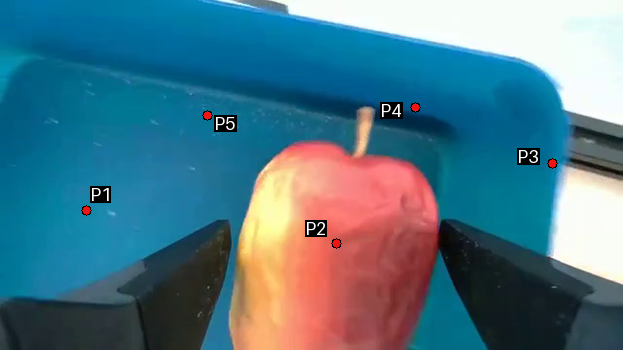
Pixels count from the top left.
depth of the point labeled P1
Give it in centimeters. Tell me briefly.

16.1 cm from the camera.

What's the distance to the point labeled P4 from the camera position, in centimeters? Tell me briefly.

15.2 cm.

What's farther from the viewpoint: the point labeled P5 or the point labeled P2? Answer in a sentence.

That would be the point labeled P5.

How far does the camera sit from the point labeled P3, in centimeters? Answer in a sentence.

I'd say 10.9 cm.

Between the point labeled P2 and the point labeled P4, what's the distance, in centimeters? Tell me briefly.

Estimated: 9.1 cm.

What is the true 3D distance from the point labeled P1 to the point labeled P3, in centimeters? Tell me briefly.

Around 20.7 cm, point to point.

